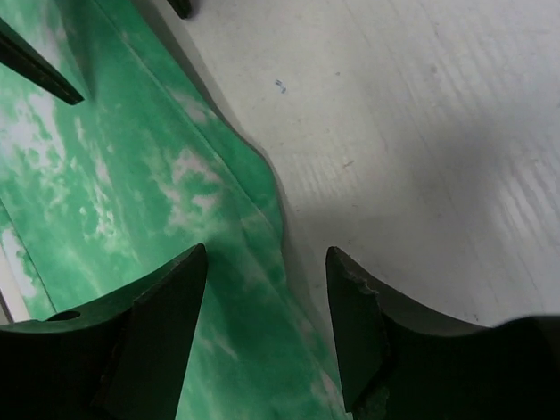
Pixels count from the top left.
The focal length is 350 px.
### depth from camera for the spot at pixel [478, 37]
Tell me briefly.
Estimated at 12.2cm.

### Let me know the depth of the spot at pixel [105, 324]. Tell me briefly.
Approximately 6.7cm.

### What depth would a depth sensor at the camera report for the spot at pixel [276, 247]? Tell me briefly.
It's about 16.4cm away.

### Depth estimate for the spot at pixel [323, 259], please. Tell me briefly.
The depth is 16.5cm.

### Checking: how far is the spot at pixel [302, 92] from the spot at pixel [219, 322]? Tell me briefly.
Estimated: 10.9cm.

